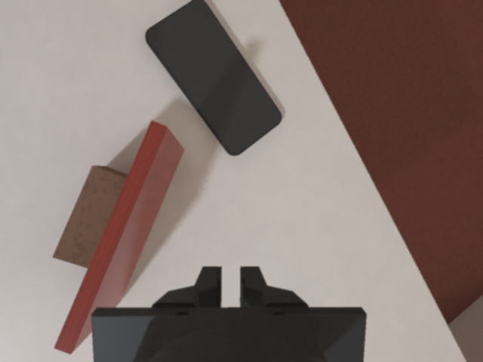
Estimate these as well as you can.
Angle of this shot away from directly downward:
15°
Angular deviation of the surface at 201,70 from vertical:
90°
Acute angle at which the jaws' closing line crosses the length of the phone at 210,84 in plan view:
52°
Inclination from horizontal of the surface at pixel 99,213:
0°
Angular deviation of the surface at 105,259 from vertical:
79°
